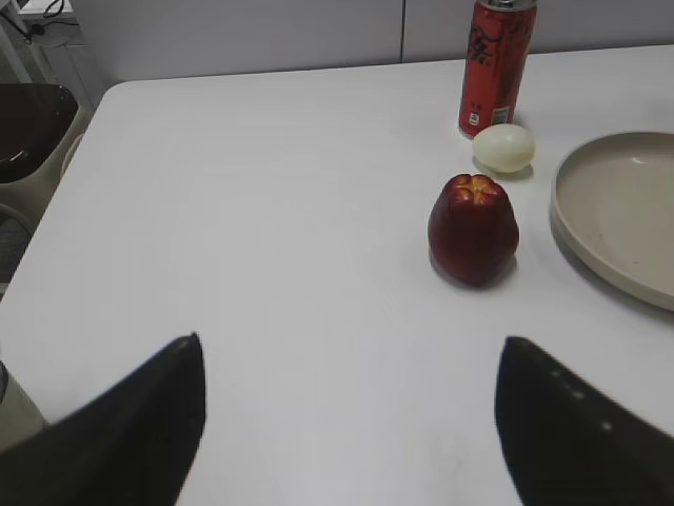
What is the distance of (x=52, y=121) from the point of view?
3.377ft

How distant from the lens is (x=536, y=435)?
99mm

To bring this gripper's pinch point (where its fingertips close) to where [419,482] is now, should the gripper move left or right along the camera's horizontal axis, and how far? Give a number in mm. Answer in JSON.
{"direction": "right", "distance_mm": 48}

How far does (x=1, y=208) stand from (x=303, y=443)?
0.952 metres

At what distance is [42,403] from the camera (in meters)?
0.374

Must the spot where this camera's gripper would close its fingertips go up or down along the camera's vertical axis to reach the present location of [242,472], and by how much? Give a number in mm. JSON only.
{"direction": "down", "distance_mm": 119}

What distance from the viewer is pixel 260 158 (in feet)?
1.853

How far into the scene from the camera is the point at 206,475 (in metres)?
0.336

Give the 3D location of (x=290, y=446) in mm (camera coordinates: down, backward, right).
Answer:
(139, -347, -33)

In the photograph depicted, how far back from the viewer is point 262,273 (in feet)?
1.480

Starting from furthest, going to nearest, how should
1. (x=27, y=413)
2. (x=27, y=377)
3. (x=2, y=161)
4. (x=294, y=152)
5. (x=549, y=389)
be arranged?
(x=2, y=161), (x=294, y=152), (x=27, y=377), (x=27, y=413), (x=549, y=389)

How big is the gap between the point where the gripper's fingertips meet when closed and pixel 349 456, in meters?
0.247

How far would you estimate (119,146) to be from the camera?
0.589 m

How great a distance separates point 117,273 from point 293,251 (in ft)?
0.508

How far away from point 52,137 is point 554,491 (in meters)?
1.122

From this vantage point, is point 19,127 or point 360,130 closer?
point 360,130

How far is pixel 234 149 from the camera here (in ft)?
1.898

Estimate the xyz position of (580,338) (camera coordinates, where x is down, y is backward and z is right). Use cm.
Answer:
(7.6, -39.6, 18.3)

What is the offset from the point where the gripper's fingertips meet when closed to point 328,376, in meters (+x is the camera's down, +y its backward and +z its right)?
(0.069, -0.261, -0.011)

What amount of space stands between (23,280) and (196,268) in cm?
14.9

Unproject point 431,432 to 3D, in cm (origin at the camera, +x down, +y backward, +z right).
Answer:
(13.1, -34.9, 6.1)

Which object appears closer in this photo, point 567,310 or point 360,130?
point 567,310

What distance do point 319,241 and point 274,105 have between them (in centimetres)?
24.0

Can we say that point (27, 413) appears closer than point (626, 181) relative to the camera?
Yes

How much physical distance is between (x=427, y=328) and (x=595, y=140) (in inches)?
10.30

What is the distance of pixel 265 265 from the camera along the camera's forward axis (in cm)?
45.8

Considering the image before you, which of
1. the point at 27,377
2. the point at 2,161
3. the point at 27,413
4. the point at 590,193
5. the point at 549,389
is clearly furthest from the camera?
the point at 2,161
